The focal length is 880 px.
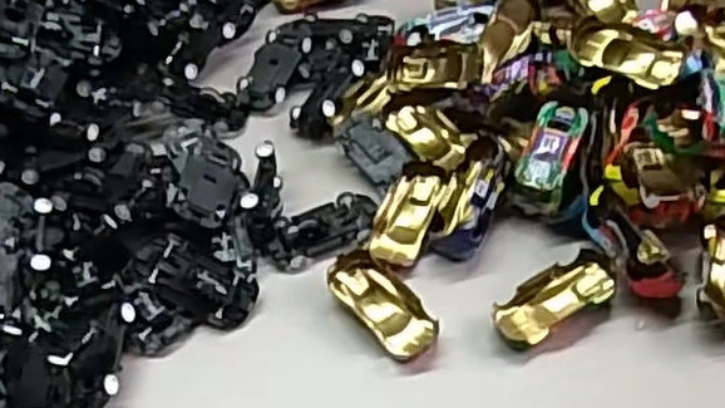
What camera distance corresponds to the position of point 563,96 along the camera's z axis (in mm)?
482

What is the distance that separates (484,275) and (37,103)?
266mm

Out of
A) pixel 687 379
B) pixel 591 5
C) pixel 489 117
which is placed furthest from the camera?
pixel 591 5

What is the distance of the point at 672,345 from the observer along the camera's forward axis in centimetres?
41.7

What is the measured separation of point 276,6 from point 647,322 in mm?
332

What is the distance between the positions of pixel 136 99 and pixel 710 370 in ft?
1.154

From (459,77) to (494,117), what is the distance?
0.031 m

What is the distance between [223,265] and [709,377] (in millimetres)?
243

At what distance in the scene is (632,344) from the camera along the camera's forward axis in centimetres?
41.9

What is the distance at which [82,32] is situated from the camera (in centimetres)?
54.1

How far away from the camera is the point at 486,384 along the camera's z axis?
417 millimetres

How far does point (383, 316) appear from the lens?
0.439m

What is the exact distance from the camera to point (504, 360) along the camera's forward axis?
1.388 ft

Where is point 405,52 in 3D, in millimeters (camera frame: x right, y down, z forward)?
(26, -92, 534)

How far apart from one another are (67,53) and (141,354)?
0.198 m

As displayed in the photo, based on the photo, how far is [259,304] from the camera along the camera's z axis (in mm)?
453

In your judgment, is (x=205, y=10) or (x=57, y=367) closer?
(x=57, y=367)

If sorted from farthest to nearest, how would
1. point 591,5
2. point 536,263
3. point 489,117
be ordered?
point 591,5
point 489,117
point 536,263

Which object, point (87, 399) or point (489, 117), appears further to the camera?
point (489, 117)

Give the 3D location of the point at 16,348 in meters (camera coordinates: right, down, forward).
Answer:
(-0.169, 0.070, 0.432)

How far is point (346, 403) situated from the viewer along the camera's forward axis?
415 mm

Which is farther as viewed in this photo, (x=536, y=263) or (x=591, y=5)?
(x=591, y=5)

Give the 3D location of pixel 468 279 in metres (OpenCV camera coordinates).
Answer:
(0.055, 0.039, 0.456)
